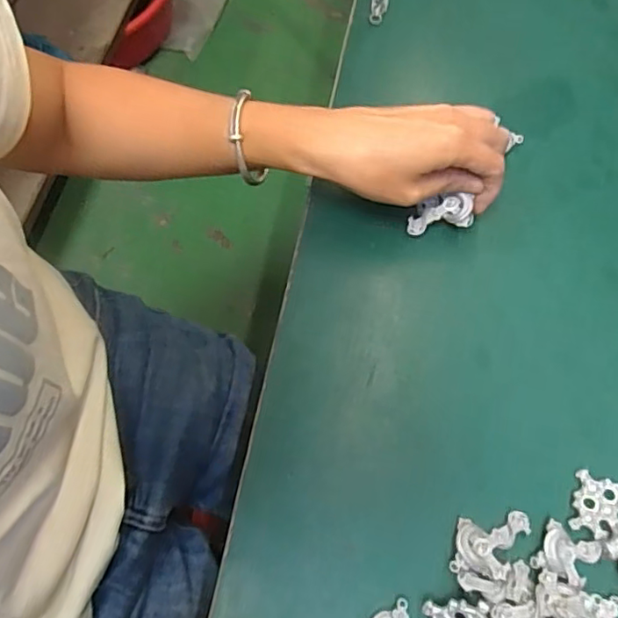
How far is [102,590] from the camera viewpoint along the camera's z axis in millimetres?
410

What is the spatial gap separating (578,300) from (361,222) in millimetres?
150

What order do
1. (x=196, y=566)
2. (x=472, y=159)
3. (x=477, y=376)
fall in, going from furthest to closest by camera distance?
(x=196, y=566) > (x=477, y=376) > (x=472, y=159)

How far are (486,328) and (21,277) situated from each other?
10.99 inches

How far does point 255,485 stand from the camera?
34.5 cm

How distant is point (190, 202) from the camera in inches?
46.36

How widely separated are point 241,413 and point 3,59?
304mm

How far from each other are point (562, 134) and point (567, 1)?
13.1 cm

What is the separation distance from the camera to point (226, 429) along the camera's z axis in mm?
475

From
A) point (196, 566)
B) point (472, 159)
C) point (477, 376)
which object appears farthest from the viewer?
point (196, 566)

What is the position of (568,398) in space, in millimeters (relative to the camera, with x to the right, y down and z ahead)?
(158, 54, 366)

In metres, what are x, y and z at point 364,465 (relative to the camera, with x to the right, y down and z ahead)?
(0.032, 0.091, 0.349)

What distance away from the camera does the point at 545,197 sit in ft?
1.36

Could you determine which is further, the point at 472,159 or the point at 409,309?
the point at 409,309

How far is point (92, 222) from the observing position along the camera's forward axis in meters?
1.18

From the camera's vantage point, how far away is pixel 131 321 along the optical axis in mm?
478

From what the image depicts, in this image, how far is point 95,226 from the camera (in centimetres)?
118.3

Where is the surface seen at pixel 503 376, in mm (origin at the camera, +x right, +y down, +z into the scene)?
(121, 41, 371)

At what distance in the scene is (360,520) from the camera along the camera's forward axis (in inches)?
13.26

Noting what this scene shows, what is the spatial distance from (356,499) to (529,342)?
0.15 metres

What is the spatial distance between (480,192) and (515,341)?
9.8cm

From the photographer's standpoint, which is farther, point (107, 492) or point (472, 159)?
point (107, 492)
